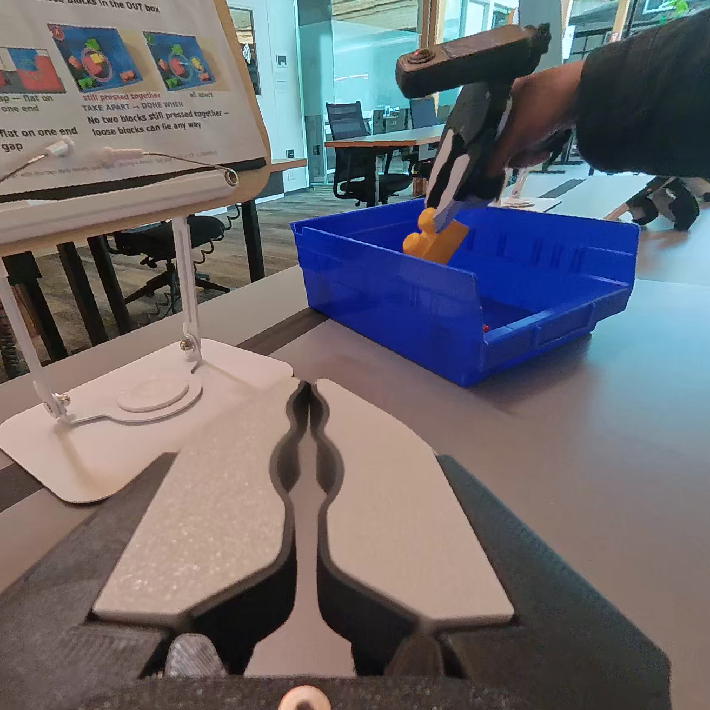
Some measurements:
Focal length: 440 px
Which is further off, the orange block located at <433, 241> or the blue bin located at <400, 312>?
The orange block.

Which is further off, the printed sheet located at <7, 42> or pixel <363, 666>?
The printed sheet located at <7, 42>.

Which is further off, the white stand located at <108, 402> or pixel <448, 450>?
The white stand located at <108, 402>.

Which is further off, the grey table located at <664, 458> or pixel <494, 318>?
Pixel <494, 318>.

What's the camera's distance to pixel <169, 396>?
36.0 cm.

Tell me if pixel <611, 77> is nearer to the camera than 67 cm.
Yes.

